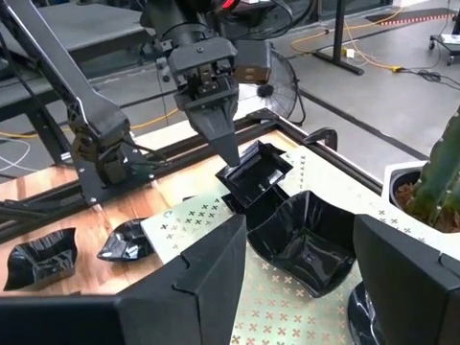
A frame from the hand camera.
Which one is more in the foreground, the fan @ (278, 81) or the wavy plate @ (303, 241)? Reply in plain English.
The wavy plate is nearer.

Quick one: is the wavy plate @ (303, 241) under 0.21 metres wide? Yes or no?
Yes

